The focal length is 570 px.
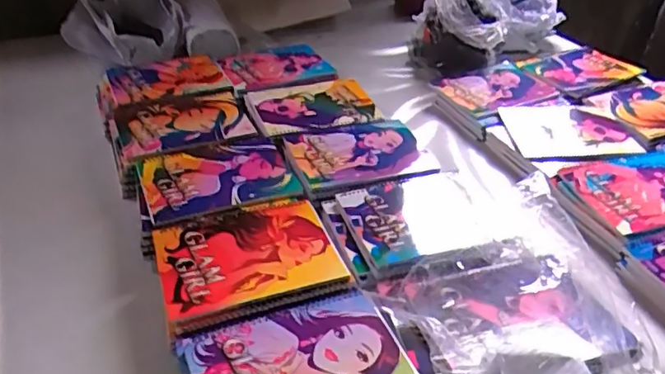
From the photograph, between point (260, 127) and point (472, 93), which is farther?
point (472, 93)

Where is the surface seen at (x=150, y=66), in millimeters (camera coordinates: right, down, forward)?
(-328, -217, 1024)

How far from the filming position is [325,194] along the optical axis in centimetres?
76.6

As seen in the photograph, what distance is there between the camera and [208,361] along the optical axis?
1.791 ft

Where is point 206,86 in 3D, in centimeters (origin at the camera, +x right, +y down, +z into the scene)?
(-21.9, -17.4, 98.6)

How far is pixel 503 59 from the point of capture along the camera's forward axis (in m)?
1.177

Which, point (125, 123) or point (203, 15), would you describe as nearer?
point (125, 123)

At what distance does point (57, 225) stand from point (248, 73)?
1.321 feet

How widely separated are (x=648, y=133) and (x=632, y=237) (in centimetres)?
28.8

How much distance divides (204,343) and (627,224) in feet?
1.812

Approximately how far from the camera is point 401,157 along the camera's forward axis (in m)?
0.845

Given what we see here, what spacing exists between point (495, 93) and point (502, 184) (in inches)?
7.39

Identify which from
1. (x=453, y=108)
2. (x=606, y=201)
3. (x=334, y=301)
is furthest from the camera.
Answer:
(x=453, y=108)

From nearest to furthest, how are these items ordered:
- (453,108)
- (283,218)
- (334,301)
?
(334,301), (283,218), (453,108)

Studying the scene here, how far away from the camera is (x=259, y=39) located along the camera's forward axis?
119.1 centimetres

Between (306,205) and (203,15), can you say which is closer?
(306,205)

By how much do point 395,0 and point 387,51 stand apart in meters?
0.313

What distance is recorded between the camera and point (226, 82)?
1.003 meters

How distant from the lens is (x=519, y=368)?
48.6 centimetres

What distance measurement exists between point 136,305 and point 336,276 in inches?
9.67

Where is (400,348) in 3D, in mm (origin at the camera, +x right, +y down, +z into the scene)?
(68, 161, 566)

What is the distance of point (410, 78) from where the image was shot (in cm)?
111.5

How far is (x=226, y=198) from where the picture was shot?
0.754 metres
